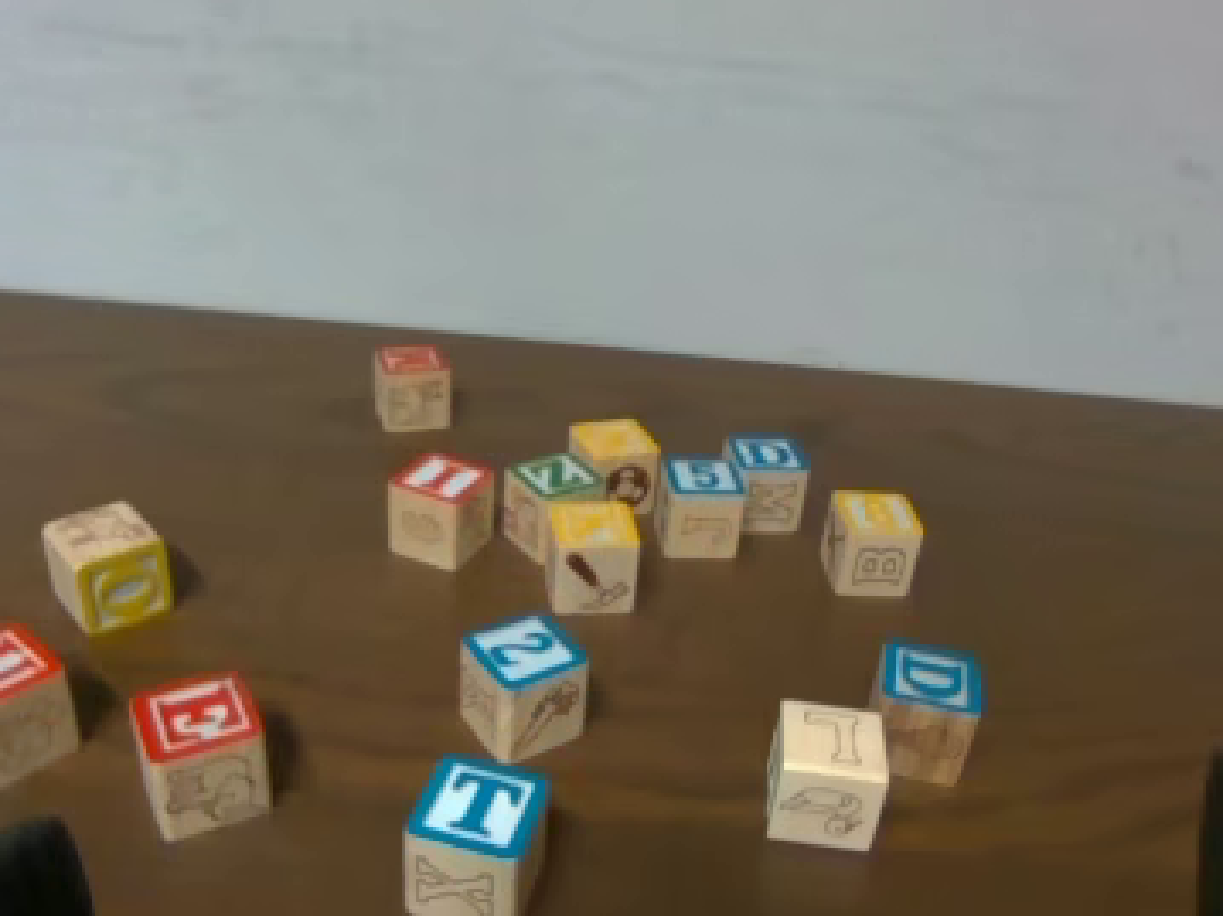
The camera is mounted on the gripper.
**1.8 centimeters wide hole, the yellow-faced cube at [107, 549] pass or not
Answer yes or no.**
No

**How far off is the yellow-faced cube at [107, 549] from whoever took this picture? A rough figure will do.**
Approximately 14 inches.

